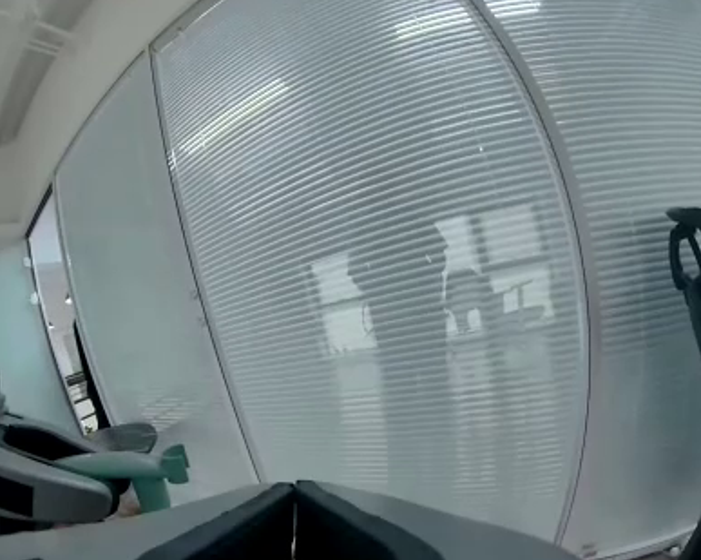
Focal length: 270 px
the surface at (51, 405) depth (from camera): 129 centimetres
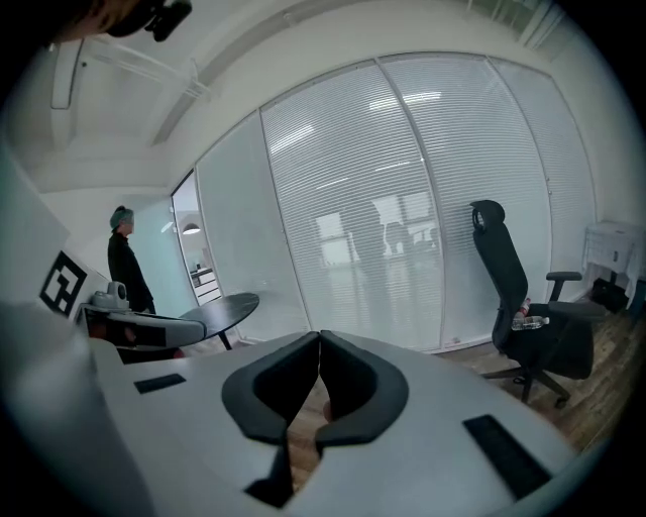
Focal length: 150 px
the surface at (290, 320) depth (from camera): 136 centimetres
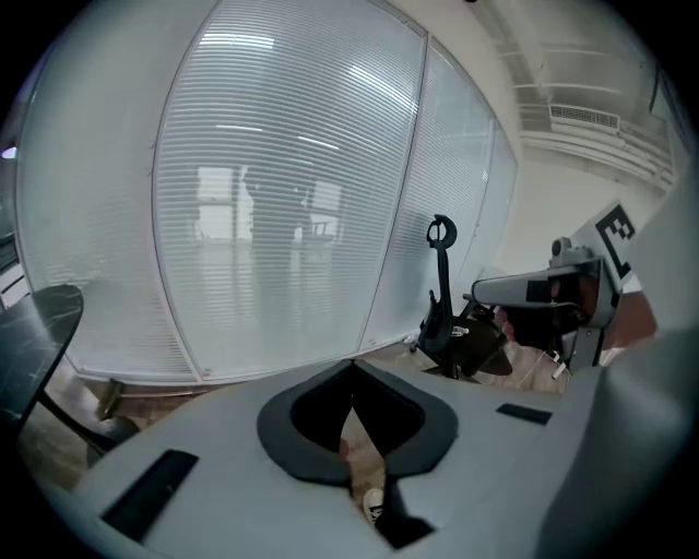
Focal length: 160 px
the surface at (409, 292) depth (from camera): 122 centimetres
